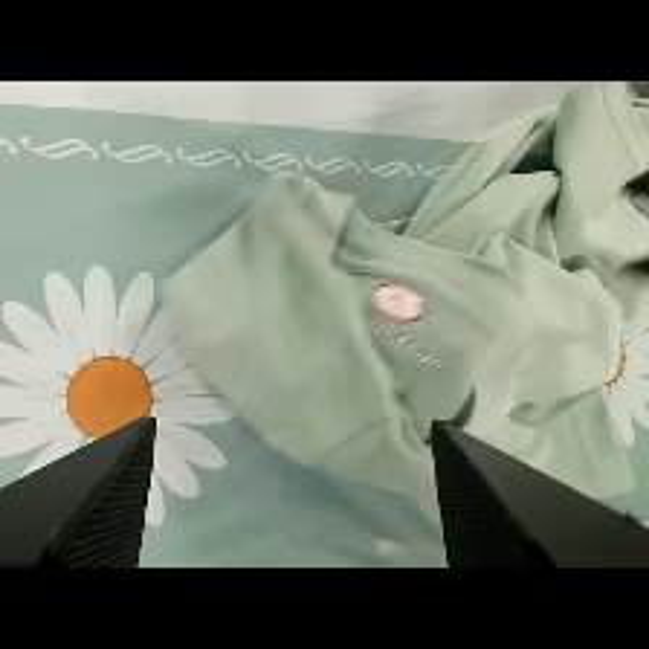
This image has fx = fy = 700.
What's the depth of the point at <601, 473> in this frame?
44.5 cm
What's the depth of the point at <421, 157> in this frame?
39.8 cm
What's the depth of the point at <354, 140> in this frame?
37.9 cm
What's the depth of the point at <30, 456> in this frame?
29.8 cm
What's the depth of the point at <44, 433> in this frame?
30.1 cm
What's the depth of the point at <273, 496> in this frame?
34.6 cm
